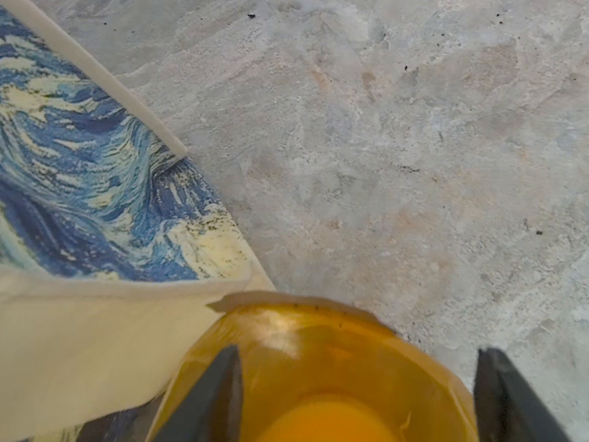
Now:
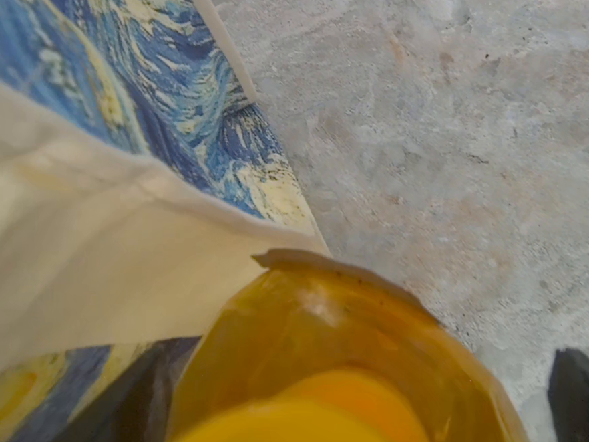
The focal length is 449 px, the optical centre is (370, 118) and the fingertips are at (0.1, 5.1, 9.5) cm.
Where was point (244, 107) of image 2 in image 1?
[174, 164]
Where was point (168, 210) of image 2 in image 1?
[40, 301]
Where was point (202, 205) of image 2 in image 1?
[74, 289]
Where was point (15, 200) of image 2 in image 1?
out of view
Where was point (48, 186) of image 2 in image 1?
out of view
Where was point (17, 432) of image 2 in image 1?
out of view
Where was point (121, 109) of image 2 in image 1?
out of view
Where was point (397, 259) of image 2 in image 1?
[344, 283]
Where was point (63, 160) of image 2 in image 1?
out of view
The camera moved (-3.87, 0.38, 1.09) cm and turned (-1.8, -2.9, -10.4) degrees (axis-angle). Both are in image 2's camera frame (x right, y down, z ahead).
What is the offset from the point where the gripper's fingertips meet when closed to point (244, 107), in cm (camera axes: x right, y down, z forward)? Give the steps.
Match in image 1: (174, 164)
Lens distortion: small
Without the rotation = (174, 164) rotated by (1.8, 2.9, 10.4) degrees = (197, 116)
Parallax in x = 197 - 244 = -47 px
Pixels from centre = 197 - 370 = -173 px
Depth = (focal length · move right - pixels from centre · move ahead) / parallax = (449 · (-3.87) - (-173) · 1.09) / (-47) = (-1737.63 - (-188.57)) / (-47) = -1549.06 / (-47) = 33.0 cm
Right of the camera = (x - centre x) · depth / focal length = (244 - 370) · 33.0 / 449 = -9.3 cm
Down from the camera = (y - centre y) · depth / focal length = (107 - 118) · 33.0 / 449 = -0.8 cm
Offset = (right, down, depth) - fingertips = (-9.3, -0.8, 33.0) - (0.1, 5.1, 9.5) = (-9.4, -5.9, 23.5) cm
If I closed now, would that point be between the fingertips? no
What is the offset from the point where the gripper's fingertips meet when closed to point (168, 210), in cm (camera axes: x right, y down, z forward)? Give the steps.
Match in image 1: (40, 301)
Lens distortion: small
Without the rotation = (40, 301) rotated by (1.8, 2.9, 10.4) degrees = (52, 221)
Parallax in x = 52 - 168 = -116 px
Pixels from centre = 52 - 370 = -318 px
Depth = (focal length · move right - pixels from centre · move ahead) / parallax = (449 · (-3.87) - (-318) · 1.09) / (-116) = (-1737.63 - (-346.62)) / (-116) = -1391.01 / (-116) = 12.0 cm
Right of the camera ≈ -5.4 cm
Down from the camera ≈ 2.3 cm
Offset = (right, down, depth) - fingertips = (-5.4, 2.3, 12.0) - (0.1, 5.1, 9.5) = (-5.5, -2.8, 2.5) cm
If I closed now, would that point be between the fingertips? no
